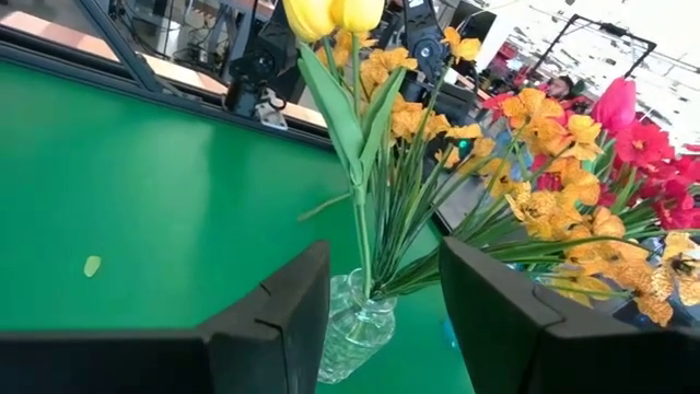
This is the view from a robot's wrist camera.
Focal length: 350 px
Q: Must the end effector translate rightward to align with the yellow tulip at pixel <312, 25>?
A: no
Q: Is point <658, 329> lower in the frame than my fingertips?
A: Yes.
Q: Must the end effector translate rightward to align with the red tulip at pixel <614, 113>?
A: yes
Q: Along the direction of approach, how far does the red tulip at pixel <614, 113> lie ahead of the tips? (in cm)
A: About 22.2 cm.
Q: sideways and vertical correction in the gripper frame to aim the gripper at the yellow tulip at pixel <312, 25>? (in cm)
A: Shift 3.6 cm left and 8.0 cm up.
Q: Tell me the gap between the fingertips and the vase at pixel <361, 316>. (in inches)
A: About 7.5 in from the vase at pixel <361, 316>.
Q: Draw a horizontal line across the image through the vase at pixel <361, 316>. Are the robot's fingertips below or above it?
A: In the image, the robot's fingertips are above the vase at pixel <361, 316>.
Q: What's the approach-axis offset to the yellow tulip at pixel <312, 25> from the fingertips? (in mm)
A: About 167 mm.
